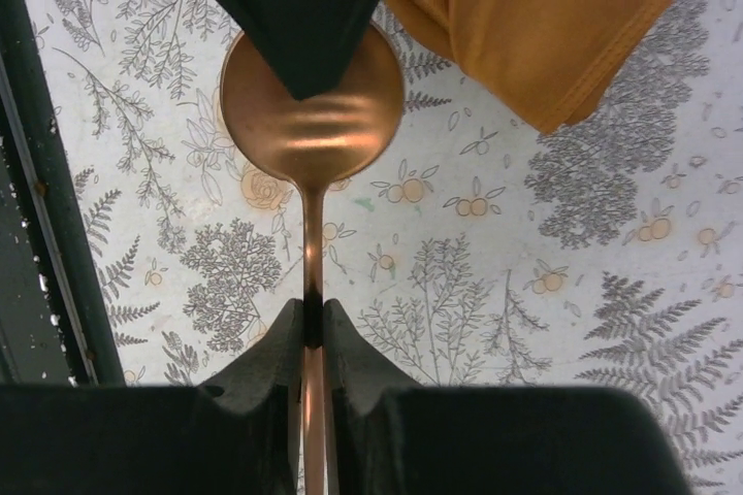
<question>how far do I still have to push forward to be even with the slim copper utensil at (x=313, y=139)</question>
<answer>0.7 inches</answer>
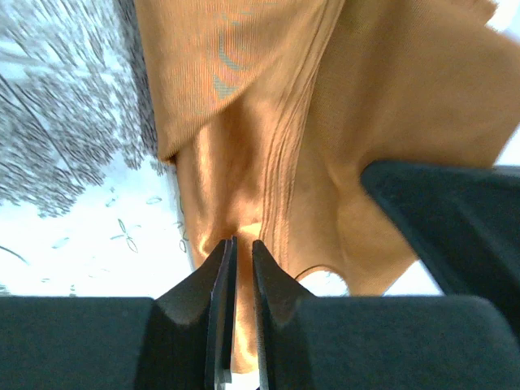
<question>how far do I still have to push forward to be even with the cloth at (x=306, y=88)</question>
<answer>1.7 inches</answer>
